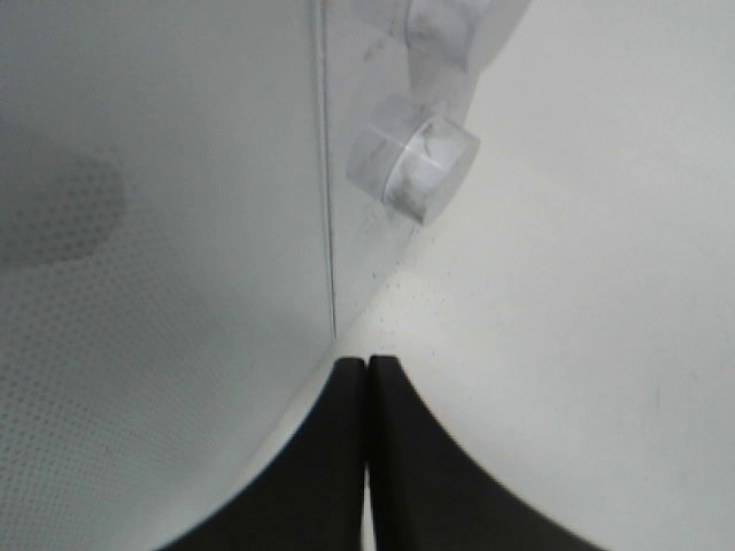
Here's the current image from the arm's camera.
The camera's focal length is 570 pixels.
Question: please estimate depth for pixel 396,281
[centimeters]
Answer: 32.8 centimeters

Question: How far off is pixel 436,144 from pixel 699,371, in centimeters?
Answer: 21.2 centimeters

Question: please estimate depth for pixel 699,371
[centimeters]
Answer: 30.9 centimeters

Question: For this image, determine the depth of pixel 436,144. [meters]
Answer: 0.208 meters

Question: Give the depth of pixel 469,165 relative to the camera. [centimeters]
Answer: 23.1 centimeters

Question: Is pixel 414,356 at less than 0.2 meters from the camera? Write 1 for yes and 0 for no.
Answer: 0

